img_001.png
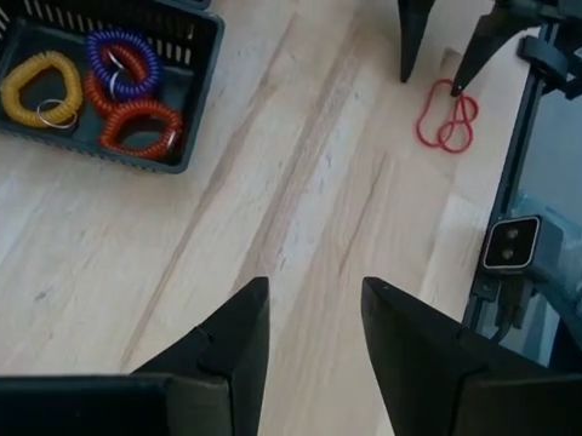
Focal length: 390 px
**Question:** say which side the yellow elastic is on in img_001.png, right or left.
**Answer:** left

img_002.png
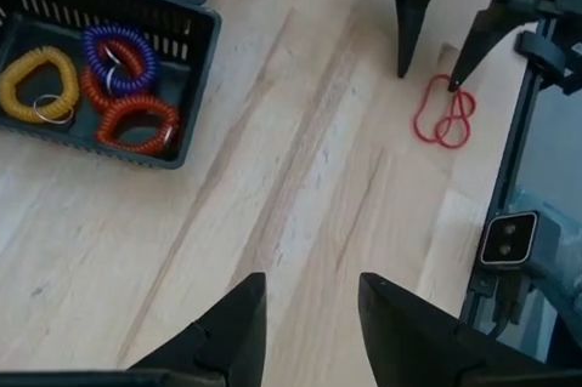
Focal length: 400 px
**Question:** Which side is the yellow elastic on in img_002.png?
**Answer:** left

